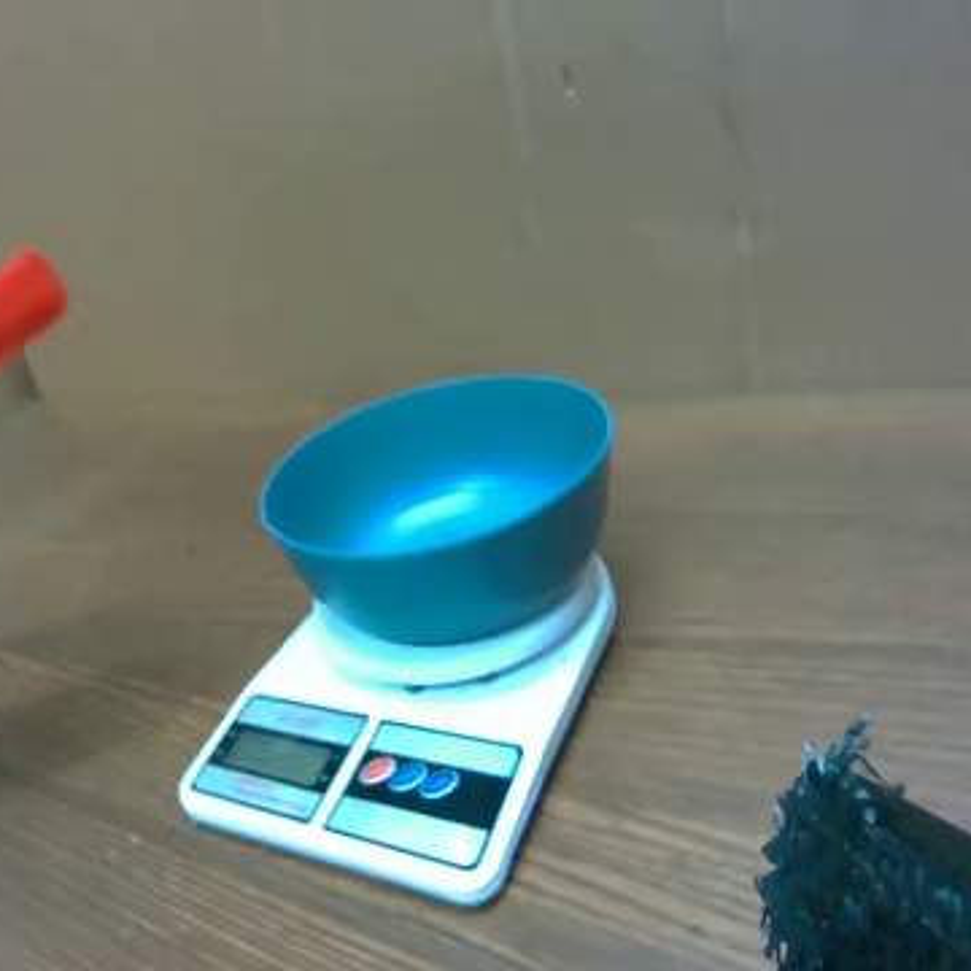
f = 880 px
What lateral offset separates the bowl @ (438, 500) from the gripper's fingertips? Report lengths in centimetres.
Right by 3.9 cm.
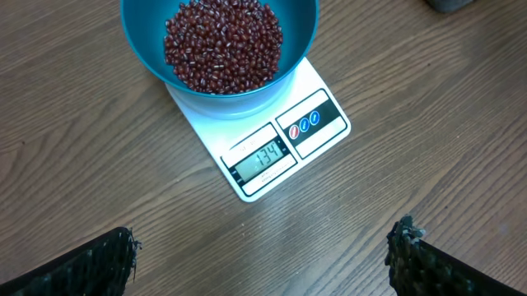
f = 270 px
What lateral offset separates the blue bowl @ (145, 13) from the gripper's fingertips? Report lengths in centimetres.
Left by 11.0 cm.
